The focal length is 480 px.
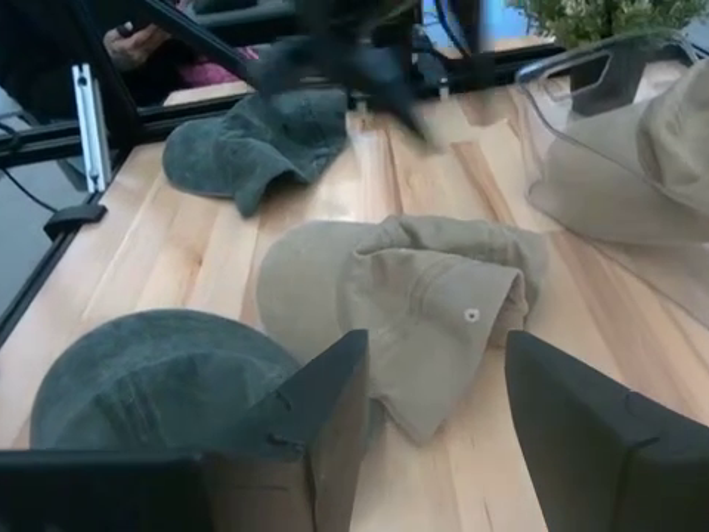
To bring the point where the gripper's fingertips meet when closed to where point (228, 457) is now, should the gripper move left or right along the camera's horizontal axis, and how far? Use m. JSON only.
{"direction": "left", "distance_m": 0.030}

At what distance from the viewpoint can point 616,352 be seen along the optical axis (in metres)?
0.283

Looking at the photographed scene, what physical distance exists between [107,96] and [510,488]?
0.601 metres

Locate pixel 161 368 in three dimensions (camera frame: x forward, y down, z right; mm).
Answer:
(267, 55, -102)

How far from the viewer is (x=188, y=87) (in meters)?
0.726

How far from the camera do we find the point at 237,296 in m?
0.384

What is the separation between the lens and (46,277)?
447mm

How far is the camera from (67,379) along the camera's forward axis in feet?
0.894

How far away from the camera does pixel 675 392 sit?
0.257 metres

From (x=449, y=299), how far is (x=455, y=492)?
0.334 ft

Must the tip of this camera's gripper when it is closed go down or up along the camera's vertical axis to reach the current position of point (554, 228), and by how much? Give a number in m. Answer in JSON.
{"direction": "up", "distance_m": 0.050}

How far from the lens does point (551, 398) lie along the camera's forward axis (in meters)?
0.080

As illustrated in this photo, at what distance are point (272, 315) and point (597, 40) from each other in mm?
370

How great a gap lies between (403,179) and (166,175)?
0.259 meters

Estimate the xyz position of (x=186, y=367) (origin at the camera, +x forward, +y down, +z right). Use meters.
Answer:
(0.270, 0.055, -0.090)

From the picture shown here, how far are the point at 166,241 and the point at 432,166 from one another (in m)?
0.262

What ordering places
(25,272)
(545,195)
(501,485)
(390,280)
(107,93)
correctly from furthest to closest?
(107,93) > (25,272) > (545,195) > (390,280) > (501,485)

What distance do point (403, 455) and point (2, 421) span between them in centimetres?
26.6

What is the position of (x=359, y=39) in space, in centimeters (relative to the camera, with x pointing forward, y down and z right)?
(26.3, -12.4, 0.3)

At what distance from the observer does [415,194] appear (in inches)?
17.57

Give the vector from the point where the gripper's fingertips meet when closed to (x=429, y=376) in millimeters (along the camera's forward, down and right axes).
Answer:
(162, 43, 22)

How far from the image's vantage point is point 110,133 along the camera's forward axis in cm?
61.1

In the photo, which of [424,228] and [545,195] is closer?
[424,228]

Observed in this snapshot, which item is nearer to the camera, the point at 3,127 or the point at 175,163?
the point at 175,163

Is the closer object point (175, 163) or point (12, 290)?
point (12, 290)

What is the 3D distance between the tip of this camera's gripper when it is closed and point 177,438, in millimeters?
198

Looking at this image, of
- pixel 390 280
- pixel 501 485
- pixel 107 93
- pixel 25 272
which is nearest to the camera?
pixel 501 485
